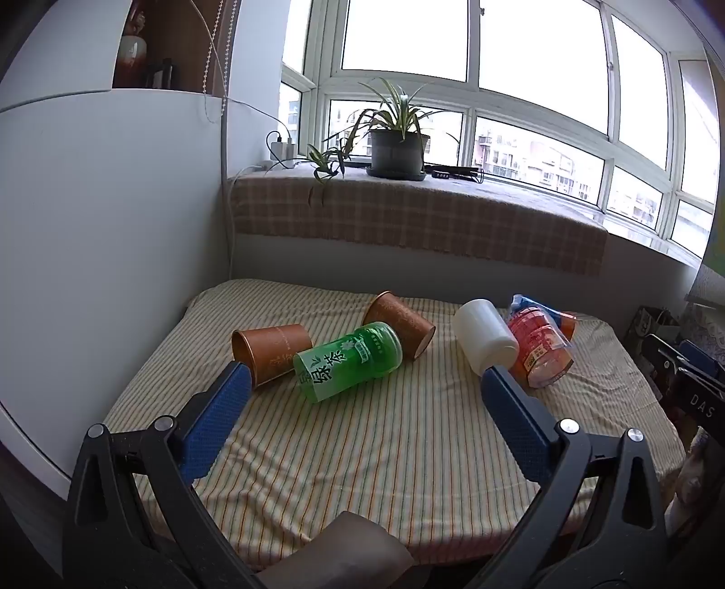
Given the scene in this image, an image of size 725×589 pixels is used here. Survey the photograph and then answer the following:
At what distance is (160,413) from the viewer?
23.7 centimetres

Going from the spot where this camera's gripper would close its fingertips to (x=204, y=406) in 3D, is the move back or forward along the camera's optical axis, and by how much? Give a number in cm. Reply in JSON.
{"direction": "back", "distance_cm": 6.0}

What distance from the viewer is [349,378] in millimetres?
285

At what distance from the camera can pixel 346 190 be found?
53.8cm

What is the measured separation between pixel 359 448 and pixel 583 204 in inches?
63.42

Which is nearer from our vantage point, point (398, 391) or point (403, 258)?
point (398, 391)

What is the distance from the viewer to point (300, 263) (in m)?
0.621

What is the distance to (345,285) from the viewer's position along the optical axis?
0.630 m

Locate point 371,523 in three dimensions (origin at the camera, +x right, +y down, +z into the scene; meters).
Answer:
(0.006, 0.198, 0.172)

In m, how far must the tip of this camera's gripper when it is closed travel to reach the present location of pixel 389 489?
0.169

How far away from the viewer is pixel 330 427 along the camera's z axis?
0.877ft

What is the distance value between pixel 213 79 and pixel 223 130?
0.413ft

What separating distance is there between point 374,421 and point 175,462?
258 mm

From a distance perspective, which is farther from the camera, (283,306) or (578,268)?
(578,268)

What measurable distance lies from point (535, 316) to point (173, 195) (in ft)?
2.051

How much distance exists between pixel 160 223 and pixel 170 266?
85 millimetres

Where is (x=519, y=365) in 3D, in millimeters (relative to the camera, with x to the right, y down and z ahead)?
(209, 105, 327)

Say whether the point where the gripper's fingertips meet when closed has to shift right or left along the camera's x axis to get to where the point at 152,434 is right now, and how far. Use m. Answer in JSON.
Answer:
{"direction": "left", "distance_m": 0.059}

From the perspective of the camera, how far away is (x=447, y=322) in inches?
17.76

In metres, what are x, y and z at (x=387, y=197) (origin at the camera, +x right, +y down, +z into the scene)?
(0.047, -0.179, 0.537)

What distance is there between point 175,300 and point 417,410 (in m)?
0.468

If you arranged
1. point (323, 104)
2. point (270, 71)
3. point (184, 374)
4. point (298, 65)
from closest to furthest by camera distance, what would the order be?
point (184, 374)
point (270, 71)
point (298, 65)
point (323, 104)

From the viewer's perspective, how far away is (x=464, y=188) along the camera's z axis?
1.986 ft

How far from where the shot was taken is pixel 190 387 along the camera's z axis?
0.283 metres

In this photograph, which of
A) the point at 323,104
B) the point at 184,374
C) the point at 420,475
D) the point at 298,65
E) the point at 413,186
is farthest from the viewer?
the point at 323,104

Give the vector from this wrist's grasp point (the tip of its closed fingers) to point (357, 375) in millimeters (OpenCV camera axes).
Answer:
(-7, 59, 161)

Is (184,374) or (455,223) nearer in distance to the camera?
(184,374)
